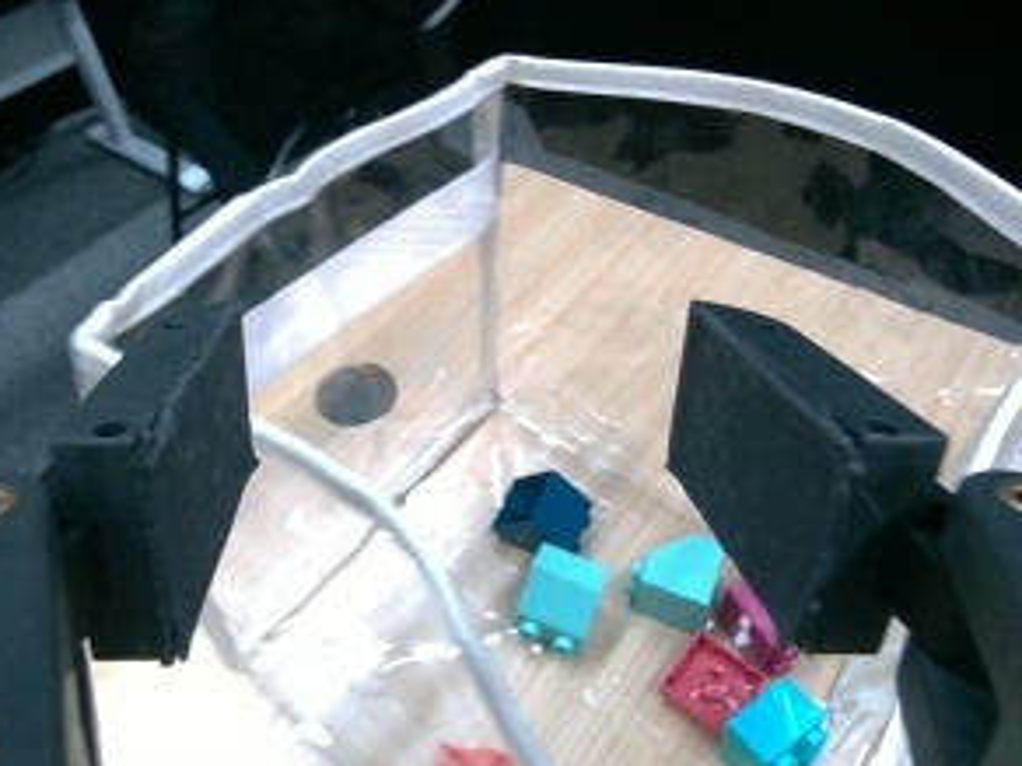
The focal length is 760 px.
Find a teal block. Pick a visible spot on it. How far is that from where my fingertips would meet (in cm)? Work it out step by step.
Where the fingertips would meet: pixel (453, 352), depth ≈ 10.8 cm
Teal block: pixel (561, 596), depth ≈ 33.6 cm
Forward = object depth - fingertip depth = 33.6 - 10.8 = 22.8 cm
Right of the fingertips ≈ 5.8 cm
Down from the fingertips ≈ 9.8 cm
Straight-line distance = sqrt(forward^2 + right^2 + down^2) = sqrt(22.8^2 + 5.8^2 + 9.8^2) = 25.5 cm
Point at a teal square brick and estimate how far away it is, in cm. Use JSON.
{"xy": [771, 743], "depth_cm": 27.3}
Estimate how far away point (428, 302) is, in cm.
37.8
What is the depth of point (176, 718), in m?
0.34
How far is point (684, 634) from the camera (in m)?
0.34
